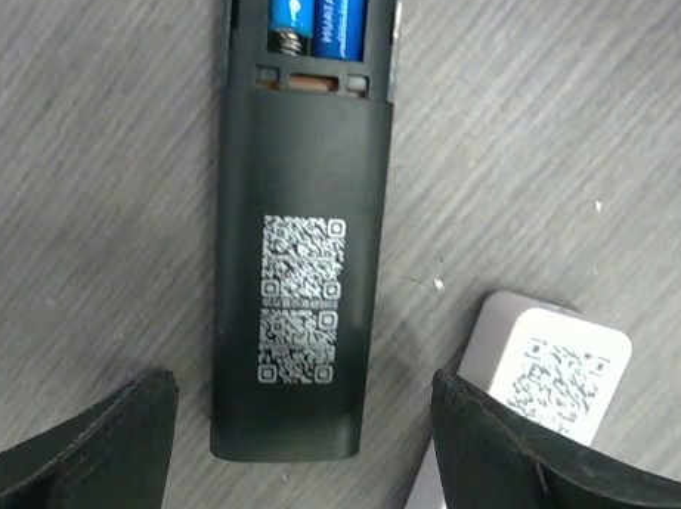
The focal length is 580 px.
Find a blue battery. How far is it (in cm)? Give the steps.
Pixel: (352, 14)
Edge pixels: (318, 5), (365, 8)
Span in pixels = √((365 - 318)² + (8 - 5)²) = 47 px
Physical span ≈ 1.0 cm
Distance = focal length · physical span / span in pixels = 580 · 1.0 / 47 = 12.3 cm
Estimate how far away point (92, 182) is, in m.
0.132
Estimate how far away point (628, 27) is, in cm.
14.2
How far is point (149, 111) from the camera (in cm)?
13.0
